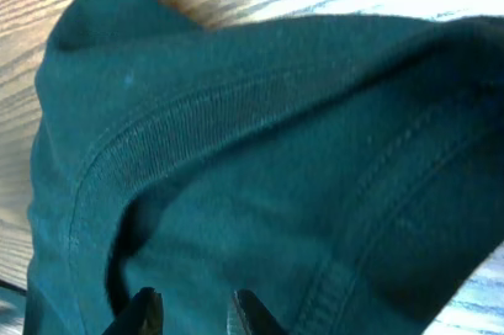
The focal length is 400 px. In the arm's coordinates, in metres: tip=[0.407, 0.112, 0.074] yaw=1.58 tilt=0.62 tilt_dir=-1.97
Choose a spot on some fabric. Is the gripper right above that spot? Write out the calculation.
Fabric: pixel (300, 159)
Spot straight below the gripper: (292, 227)
Offset right in the picture ≈ 0.001 m
Offset up in the picture ≈ 0.026 m
Picture right, in the arm's axes = (cos(yaw), sin(yaw)) = (cos(1.58), sin(1.58)) = (-0.009, 1.000)
Picture up, in the arm's axes = (-sin(yaw), cos(yaw)) = (-1.000, -0.009)
Move = offset right × picture right + offset up × picture up = 0.001 × (-0.009, 1.000) + 0.026 × (-1.000, -0.009) = (-0.026, 0.001) m
Goal = tip + move = (0.407, 0.112) + (-0.026, 0.001) = (0.381, 0.113) m
Length of the move = √((-0.026)² + 0.001²) = 0.026 m
Lined up (within 0.02 m)? 0.026 ≥ 0.02, so no
